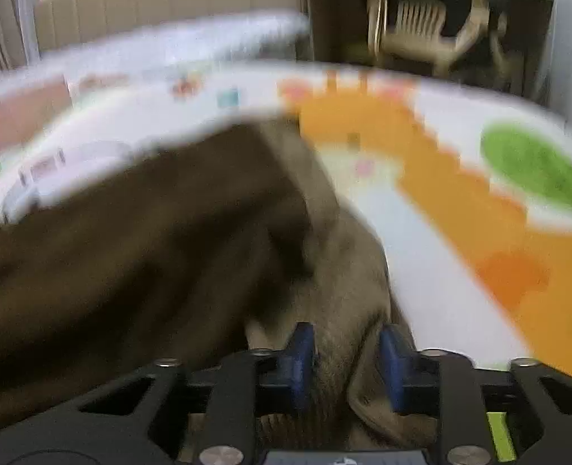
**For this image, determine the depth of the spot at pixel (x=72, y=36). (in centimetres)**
173.8 centimetres

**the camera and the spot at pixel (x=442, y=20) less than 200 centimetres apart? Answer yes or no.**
yes

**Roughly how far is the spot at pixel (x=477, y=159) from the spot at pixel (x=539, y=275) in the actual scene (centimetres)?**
15.1 centimetres

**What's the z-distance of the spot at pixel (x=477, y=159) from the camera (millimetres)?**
337 millimetres

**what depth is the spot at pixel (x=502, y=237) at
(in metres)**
0.250 metres

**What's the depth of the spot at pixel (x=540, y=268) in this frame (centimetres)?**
22.1 centimetres

